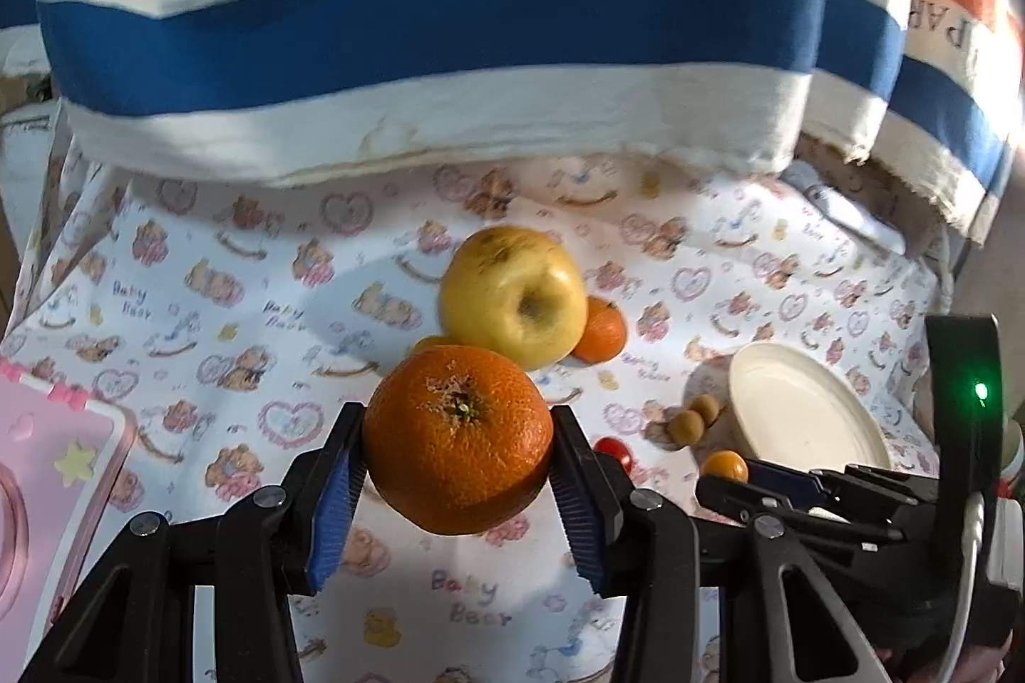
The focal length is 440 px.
Prompt: What does the large orange at <456, 428> measure across? No need to be exact.
Response: 2 inches

Prompt: Depth estimate for the yellow apple at <512, 292>, please. No need to be exact.
Response: 9 inches

Prompt: Can you estimate how far the yellow apple at <512, 292> is from the mandarin at <606, 331>? No need to be exact.
Response: 4 inches

Prompt: depth check: the small yellow fruit at <686, 428> vs the large orange at <456, 428>, which is farther
Response: the small yellow fruit

